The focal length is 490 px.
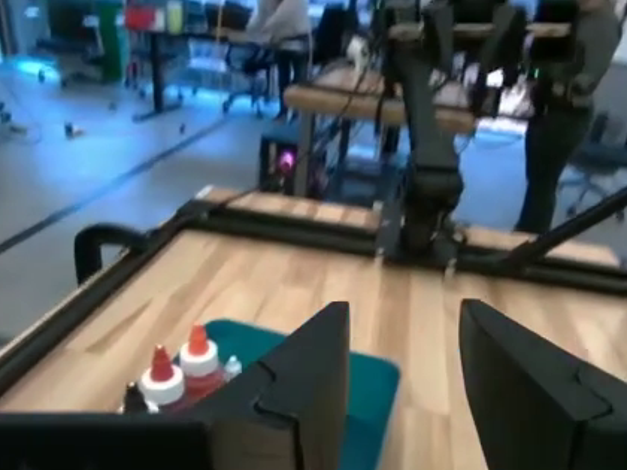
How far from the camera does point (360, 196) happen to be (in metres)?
2.89

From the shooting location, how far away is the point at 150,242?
2.281ft

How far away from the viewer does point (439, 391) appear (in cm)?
48.9

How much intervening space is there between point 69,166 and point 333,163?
1848 mm

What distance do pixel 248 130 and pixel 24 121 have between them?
1.86 meters

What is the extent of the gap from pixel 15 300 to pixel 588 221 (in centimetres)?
217.5

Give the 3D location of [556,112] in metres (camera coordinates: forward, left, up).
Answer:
(1.829, -0.965, 0.488)

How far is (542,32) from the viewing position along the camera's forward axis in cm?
43.9

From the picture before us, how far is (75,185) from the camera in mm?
3250

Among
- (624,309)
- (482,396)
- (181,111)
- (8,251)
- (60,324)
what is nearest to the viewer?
(482,396)

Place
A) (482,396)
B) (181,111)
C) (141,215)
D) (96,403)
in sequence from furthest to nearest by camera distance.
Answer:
1. (181,111)
2. (141,215)
3. (96,403)
4. (482,396)

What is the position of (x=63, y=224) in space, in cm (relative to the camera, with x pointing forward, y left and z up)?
(276.3, 134.3, 5.6)

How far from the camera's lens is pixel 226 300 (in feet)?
2.03

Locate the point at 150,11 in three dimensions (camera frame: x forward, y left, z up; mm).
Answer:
(4292, 1380, 1913)

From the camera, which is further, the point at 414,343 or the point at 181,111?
the point at 181,111

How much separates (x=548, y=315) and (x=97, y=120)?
4671 mm

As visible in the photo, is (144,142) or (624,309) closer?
(624,309)

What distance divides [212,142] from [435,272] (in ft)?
12.51

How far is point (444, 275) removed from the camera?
0.71 meters

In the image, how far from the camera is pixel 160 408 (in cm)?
34.1

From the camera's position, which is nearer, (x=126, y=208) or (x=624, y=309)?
(x=624, y=309)

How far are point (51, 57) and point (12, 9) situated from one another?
0.48m

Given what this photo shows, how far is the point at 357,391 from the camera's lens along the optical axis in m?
0.44
